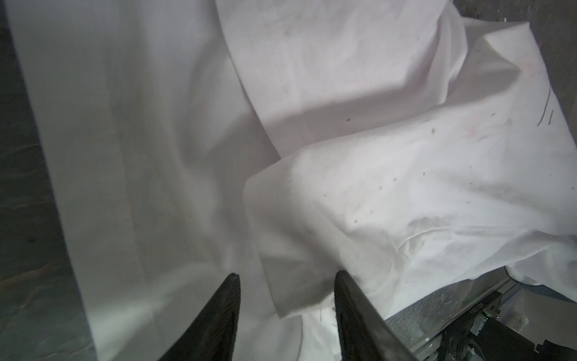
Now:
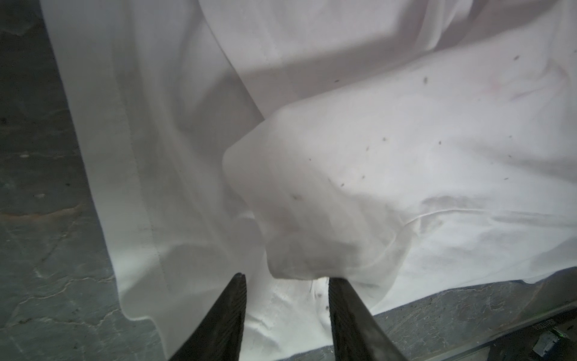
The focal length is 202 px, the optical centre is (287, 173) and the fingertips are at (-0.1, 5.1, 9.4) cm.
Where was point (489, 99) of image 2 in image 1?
[464, 141]
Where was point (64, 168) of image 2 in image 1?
[28, 220]
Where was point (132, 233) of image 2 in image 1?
[120, 287]
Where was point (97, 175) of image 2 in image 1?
[77, 224]
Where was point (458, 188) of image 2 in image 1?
[433, 211]
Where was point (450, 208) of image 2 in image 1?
[429, 228]
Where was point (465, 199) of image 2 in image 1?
[437, 218]
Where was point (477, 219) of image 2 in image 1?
[446, 235]
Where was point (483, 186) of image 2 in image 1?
[452, 208]
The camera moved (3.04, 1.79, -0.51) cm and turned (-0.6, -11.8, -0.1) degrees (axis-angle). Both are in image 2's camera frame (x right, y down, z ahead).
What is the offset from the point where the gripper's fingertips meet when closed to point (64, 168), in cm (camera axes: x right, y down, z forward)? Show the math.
In image 1: (28, 220)
Lens distortion: small
Without the rotation = (28, 220) rotated by (0.6, 11.8, 0.1) degrees = (116, 209)
Disparity in x = 116 − 64 = 52 px
Pixels from centre = 116 − 287 = -171 px
Depth = (focal length × move right − pixels from centre × move ahead) ÷ disparity = (202 × 3.04 − (-171) × (-0.51)) ÷ 52 = (614.08 − 87.21) ÷ 52 = 526.87 ÷ 52 = 10.1 cm
Right of the camera = (x − centre x) × depth ÷ focal length = (64 − 287) × 10.1 ÷ 202 = -11.1 cm
Down from the camera = (y − centre y) × depth ÷ focal length = (168 − 173) × 10.1 ÷ 202 = -0.2 cm
From the fingertips = (right, down, depth) − fingertips = (-11.1, -0.2, 10.1) − (-0.1, 5.1, 9.4) = (-11.0, -5.3, 0.7) cm
Would closing now pinch that exact spot? no
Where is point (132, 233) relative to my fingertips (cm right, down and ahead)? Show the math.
In image 1: (120, 287)
Lens distortion: small
Without the rotation = (120, 287) rotated by (0.6, 11.8, 0.1) degrees = (181, 270)
Disparity in x = 181 − 132 = 49 px
Pixels from centre = 181 − 287 = -106 px
Depth = (focal length × move right − pixels from centre × move ahead) ÷ disparity = (202 × 3.04 − (-106) × (-0.51)) ÷ 49 = (614.08 − 54.06) ÷ 49 = 560.02 ÷ 49 = 11.4 cm
Right of the camera ≈ -8.8 cm
Down from the camera ≈ 3.2 cm
From the fingertips = (right, down, depth) − fingertips = (-8.8, 3.2, 11.4) − (-0.1, 5.1, 9.4) = (-8.7, -1.9, 2.0) cm
Would closing now pinch that exact spot? no
